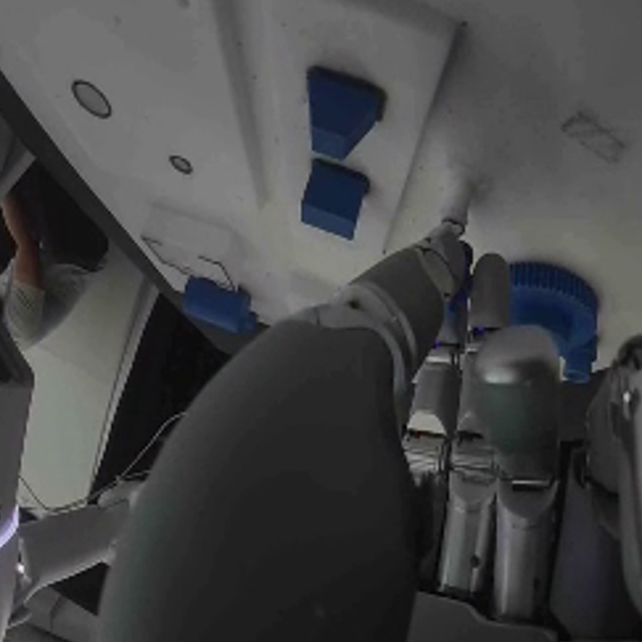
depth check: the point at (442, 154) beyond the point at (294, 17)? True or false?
True.
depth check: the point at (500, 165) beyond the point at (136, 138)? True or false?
False.
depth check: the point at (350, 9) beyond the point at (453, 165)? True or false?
False.
